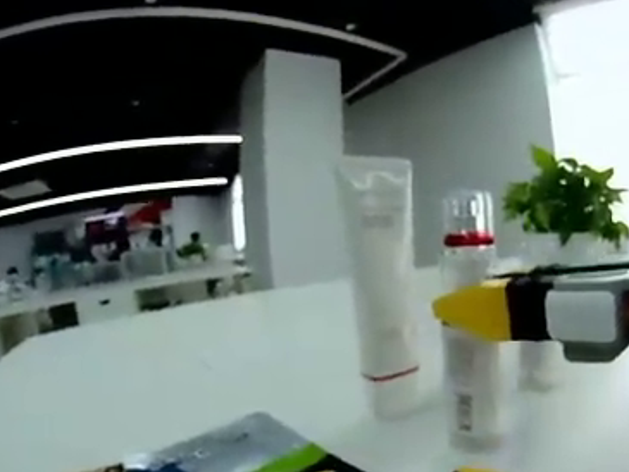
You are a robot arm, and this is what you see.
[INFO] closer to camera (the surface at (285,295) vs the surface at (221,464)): The surface at (221,464)
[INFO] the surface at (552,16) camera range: 79.0 inches
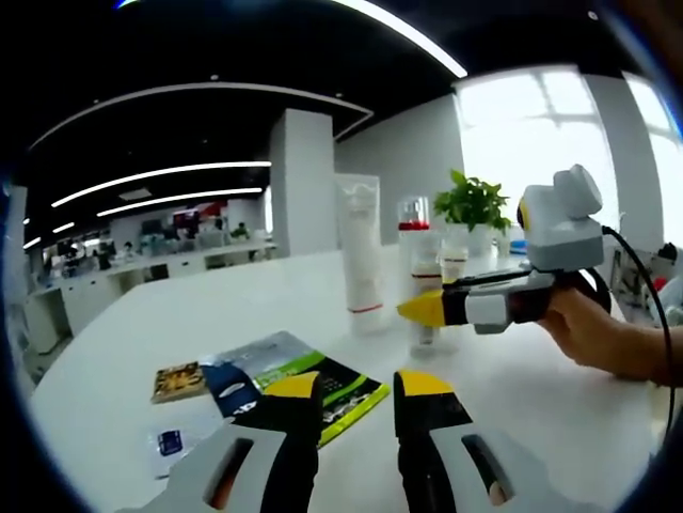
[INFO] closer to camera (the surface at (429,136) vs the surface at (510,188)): The surface at (510,188)
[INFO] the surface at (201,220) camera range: 158.9 inches
